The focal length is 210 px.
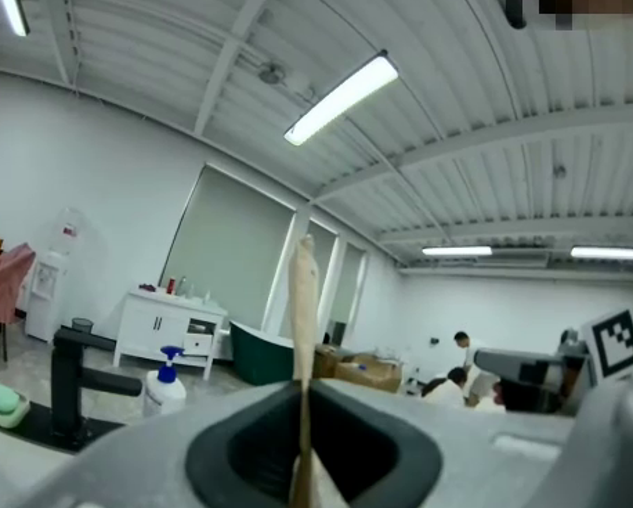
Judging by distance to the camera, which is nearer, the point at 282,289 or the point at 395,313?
the point at 282,289

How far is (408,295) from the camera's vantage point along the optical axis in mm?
4685

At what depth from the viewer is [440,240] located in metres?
3.527

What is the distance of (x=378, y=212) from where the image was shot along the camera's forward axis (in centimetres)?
341.0

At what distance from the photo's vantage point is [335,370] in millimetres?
2374

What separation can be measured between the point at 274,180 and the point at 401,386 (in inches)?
166.17

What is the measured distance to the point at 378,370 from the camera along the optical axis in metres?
2.321

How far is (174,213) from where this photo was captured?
6.966ft

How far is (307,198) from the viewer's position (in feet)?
11.041

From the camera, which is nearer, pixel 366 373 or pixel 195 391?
pixel 195 391

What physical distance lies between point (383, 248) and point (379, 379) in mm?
2731

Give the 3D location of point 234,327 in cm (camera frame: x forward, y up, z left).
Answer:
(205.2, -78.7, 88.7)

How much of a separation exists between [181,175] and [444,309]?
16.803 feet

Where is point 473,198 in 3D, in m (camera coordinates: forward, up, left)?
(2.339, 0.737, -1.983)

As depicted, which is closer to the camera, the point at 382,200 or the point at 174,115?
the point at 174,115

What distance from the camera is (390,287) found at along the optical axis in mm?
4694

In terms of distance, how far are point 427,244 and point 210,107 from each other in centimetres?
411.1
